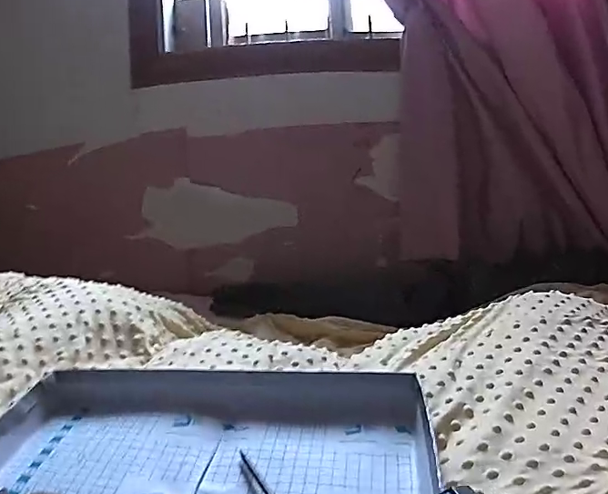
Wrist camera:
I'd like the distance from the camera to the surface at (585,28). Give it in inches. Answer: 39 in
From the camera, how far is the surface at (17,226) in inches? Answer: 55 in
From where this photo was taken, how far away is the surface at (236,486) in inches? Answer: 15 in
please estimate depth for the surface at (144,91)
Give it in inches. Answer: 51 in
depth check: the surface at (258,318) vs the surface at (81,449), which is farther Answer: the surface at (258,318)
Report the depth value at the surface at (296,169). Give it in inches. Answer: 50 in
